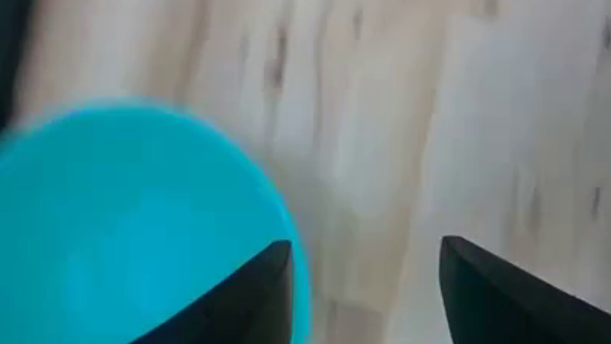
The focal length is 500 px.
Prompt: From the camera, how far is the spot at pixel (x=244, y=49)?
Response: Around 257 mm

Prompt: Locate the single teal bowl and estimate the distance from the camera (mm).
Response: (x=106, y=238), 234 mm

